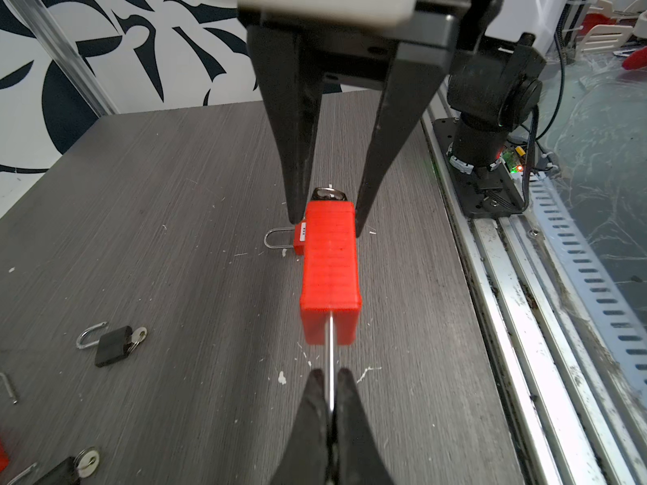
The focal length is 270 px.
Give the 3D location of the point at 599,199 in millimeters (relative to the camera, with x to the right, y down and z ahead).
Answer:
(338, -49, 323)

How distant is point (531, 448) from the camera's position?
213mm

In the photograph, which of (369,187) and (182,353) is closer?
(369,187)

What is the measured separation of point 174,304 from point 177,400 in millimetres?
100

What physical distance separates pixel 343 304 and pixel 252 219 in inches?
12.60

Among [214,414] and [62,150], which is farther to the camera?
[62,150]

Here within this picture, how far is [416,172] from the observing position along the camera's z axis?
397 mm

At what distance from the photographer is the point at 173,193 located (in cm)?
44.2

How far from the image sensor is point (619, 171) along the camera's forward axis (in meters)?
0.34

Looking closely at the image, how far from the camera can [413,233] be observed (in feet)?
1.11

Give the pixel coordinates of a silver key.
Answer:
(329, 194)

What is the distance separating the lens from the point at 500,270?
293 mm

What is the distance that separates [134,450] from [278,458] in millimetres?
129

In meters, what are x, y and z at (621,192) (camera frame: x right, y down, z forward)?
(0.368, -0.058, 0.324)

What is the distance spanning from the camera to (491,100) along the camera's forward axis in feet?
0.92

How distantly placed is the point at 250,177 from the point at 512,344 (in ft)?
1.30

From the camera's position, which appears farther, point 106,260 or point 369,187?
point 106,260

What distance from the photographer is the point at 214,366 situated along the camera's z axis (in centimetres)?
27.8
